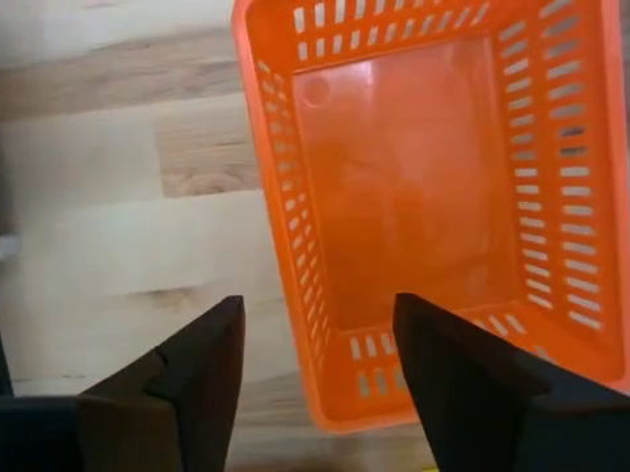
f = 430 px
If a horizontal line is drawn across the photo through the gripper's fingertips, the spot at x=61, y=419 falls below it.
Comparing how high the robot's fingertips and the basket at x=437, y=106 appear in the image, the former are lower.
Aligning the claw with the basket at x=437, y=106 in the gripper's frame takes 6 centimeters to the right and 5 centimeters up.
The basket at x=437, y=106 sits 13 centimeters from the gripper's fingertips.
